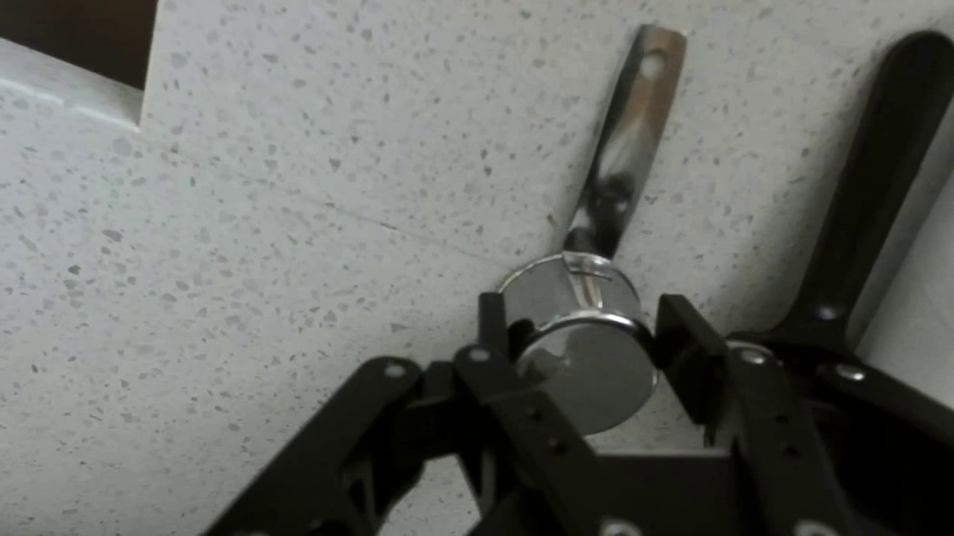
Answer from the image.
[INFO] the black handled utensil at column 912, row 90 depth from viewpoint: 159 mm
